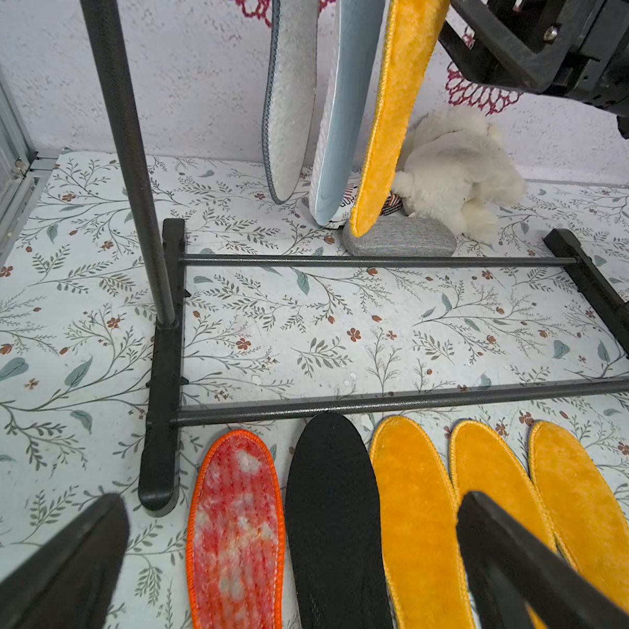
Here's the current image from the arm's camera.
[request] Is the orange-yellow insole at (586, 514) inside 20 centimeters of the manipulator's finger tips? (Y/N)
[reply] N
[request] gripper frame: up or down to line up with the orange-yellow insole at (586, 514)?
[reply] down
